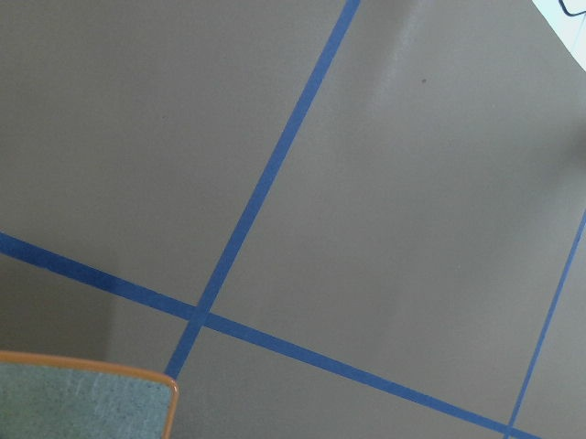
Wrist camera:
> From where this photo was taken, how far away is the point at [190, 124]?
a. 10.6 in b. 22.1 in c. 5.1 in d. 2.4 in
a.
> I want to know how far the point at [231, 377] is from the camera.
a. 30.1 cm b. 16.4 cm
a.
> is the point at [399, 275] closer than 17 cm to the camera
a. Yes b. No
b.
